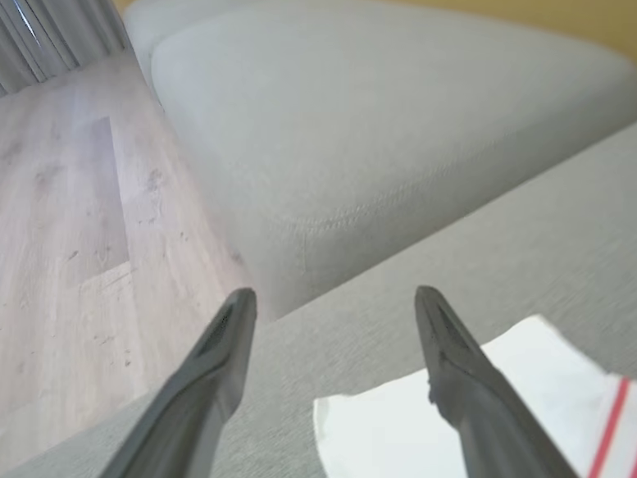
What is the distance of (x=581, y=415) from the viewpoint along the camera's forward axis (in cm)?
16.5

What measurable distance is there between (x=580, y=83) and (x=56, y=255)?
123.9cm

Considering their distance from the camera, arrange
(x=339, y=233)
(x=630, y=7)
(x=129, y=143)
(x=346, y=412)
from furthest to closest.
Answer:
1. (x=129, y=143)
2. (x=630, y=7)
3. (x=339, y=233)
4. (x=346, y=412)

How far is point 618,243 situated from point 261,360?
9.55 inches

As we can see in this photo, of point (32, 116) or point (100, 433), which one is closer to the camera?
point (100, 433)

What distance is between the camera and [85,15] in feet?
9.052

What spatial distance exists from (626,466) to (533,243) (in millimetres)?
153

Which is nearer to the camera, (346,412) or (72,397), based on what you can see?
(346,412)

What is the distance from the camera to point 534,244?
0.267 m

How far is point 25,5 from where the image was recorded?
2.608 m

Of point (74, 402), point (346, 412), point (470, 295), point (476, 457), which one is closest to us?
point (476, 457)

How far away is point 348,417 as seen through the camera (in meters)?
0.205

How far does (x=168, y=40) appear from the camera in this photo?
1.142 metres

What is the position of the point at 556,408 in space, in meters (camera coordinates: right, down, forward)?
(0.108, 0.077, 0.170)

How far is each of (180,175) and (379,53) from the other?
863 mm

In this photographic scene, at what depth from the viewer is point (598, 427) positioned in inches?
6.28

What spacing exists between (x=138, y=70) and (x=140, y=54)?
3.791 ft

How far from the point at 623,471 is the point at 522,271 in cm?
12.9

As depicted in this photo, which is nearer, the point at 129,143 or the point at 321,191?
the point at 321,191

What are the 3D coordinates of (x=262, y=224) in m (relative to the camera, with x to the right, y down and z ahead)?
(-0.063, -0.016, 0.464)

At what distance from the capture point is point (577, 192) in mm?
301

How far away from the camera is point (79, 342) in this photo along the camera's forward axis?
838 mm

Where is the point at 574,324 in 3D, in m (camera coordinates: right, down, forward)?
(0.141, 0.047, 0.210)
